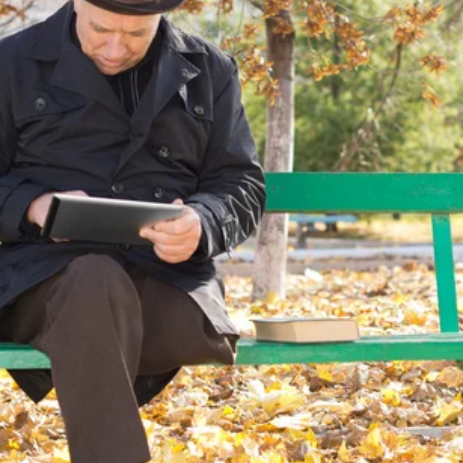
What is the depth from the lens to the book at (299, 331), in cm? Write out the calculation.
Opposite edges: (254, 330), (358, 330)
Physical size parallel to the image plane ≈ 27.7 cm
Size in the image = 358 − 254 = 104 px
Focal length ≈ 1140 px
Distance = focal length × physical size / size in the image = 1140 × 27.7 / 104 = 303.6 cm
